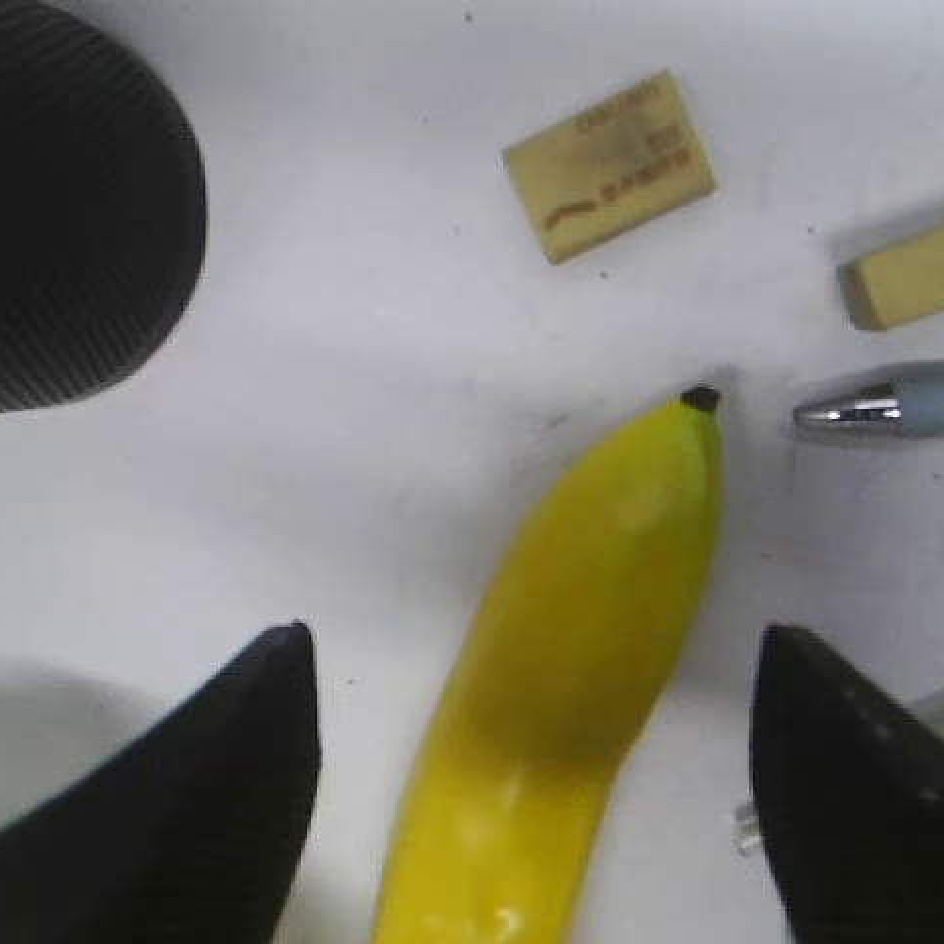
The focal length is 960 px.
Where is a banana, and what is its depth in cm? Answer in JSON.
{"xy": [596, 589], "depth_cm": 16.1}
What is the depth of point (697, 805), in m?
0.19
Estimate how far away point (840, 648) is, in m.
0.18
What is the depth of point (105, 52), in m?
0.16
